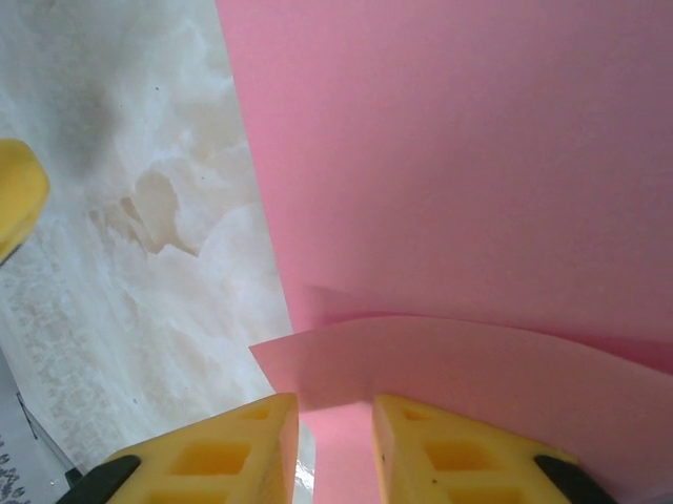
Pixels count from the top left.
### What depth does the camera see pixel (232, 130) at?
The depth is 9 centimetres.

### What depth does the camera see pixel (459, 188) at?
The depth is 6 centimetres.

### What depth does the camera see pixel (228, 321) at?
The depth is 12 centimetres.

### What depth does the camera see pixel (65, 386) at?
The depth is 32 centimetres.

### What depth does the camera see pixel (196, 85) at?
The depth is 10 centimetres.

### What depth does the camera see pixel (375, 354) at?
The depth is 8 centimetres.

